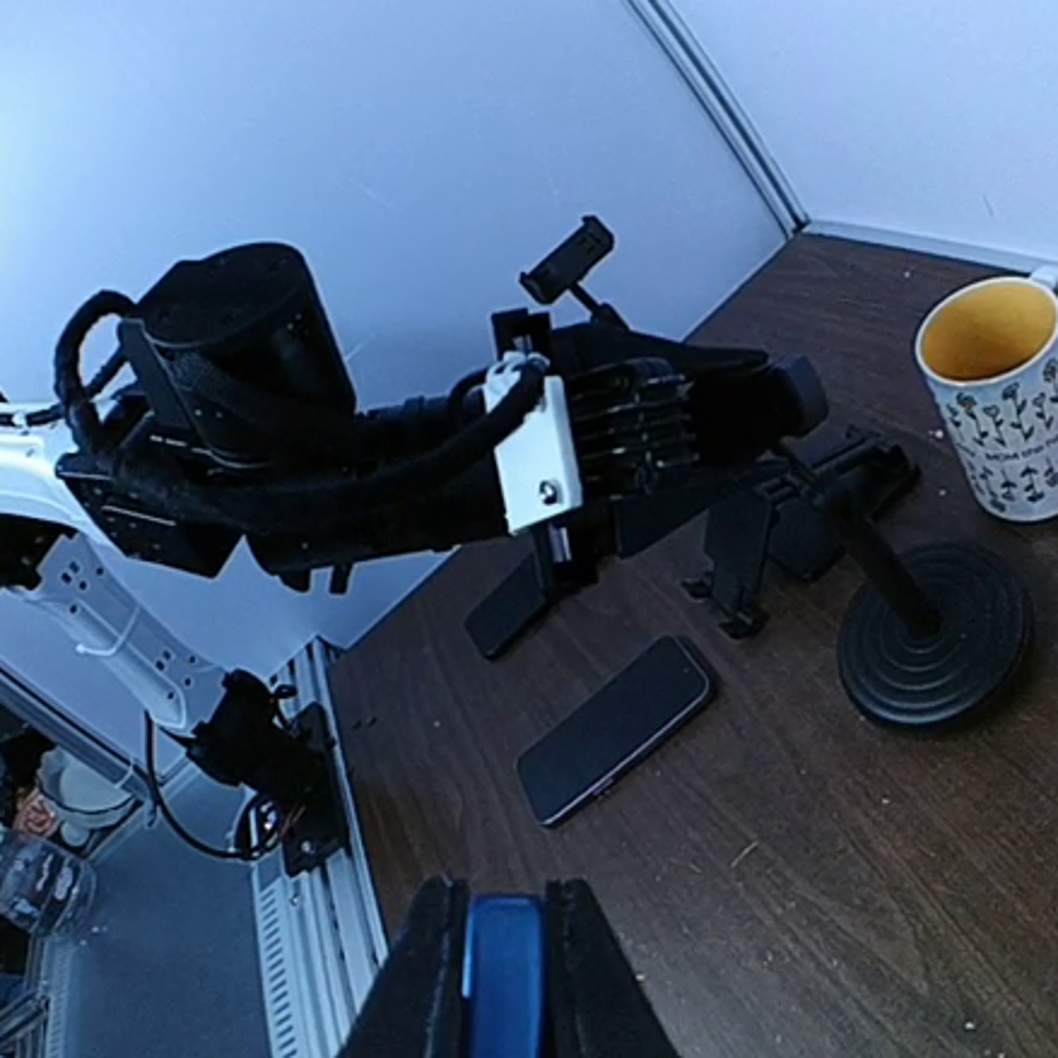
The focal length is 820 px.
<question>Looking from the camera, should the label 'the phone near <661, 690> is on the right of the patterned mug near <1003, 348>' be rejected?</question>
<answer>Yes</answer>
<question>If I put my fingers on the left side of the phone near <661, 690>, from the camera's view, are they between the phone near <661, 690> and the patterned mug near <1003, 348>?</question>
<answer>No</answer>
